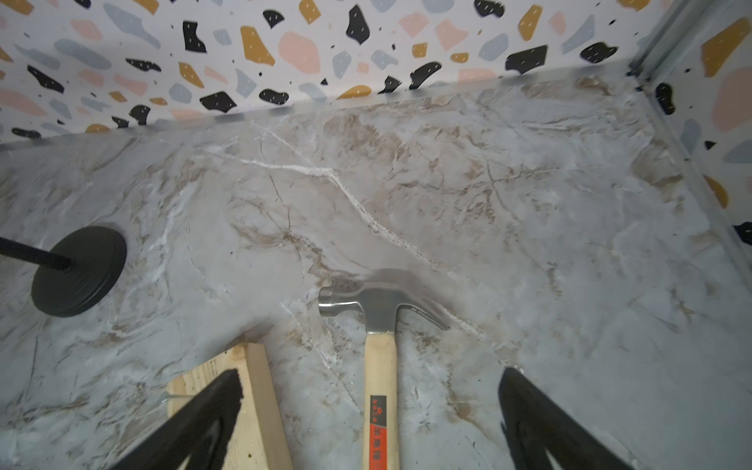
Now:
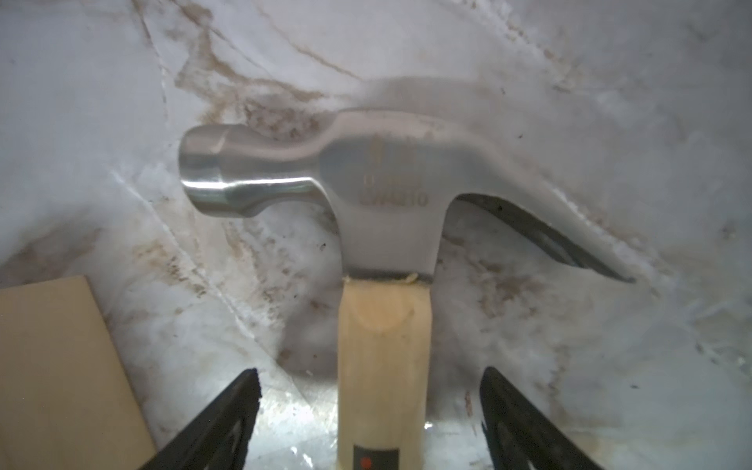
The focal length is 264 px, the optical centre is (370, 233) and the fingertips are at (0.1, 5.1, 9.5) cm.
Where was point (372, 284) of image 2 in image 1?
[375, 334]
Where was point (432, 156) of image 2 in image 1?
[391, 294]
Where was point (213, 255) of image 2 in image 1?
[315, 334]
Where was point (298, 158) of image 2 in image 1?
[353, 296]
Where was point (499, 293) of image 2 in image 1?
[423, 343]
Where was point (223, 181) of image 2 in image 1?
[331, 303]
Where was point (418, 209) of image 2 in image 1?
[388, 310]
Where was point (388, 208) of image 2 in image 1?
[379, 310]
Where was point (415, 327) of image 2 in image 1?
[389, 349]
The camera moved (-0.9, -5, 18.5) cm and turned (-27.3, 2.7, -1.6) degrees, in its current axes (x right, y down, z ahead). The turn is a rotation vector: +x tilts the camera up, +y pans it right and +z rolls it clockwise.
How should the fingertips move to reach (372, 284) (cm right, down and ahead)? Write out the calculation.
In image 1: (375, 334)
Lens distortion: small, but non-square pixels can throw off triangulation
Depth by eye ≈ 8.2 cm
Right of the camera = (x - centre x) × depth / focal length = (372 - 370) × 8.2 / 264 = 0.1 cm
Down from the camera = (y - centre y) × depth / focal length = (284 - 233) × 8.2 / 264 = 1.6 cm
Offset = (right, down, depth) - fingertips = (0.1, 1.6, 8.2) - (0.1, 5.1, 9.5) = (0.0, -3.5, -1.3) cm
Is that point where the fingertips would close? no
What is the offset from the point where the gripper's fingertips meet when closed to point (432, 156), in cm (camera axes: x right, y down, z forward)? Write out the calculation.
In image 1: (391, 294)
Lens distortion: small
With the camera's turn undone = (391, 294) rotated by (27.3, -2.7, 1.6) degrees = (378, 166)
Shift in x = 378 - 432 = -54 px
Pixels from centre = 378 - 370 = 8 px
Depth = (focal length × move right - pixels from centre × move ahead) / shift = (264 × (-0.9) - 8 × 18.5) / (-54) = (-237.6 - 148) / (-54) = -385.6 / (-54) = 7.1 cm
Right of the camera ≈ 1.7 cm
Down from the camera ≈ -1.9 cm
Offset = (right, down, depth) - fingertips = (1.7, -1.9, 7.1) - (0.1, 5.1, 9.5) = (1.6, -7.0, -2.4) cm
Is that point where the fingertips would close? no
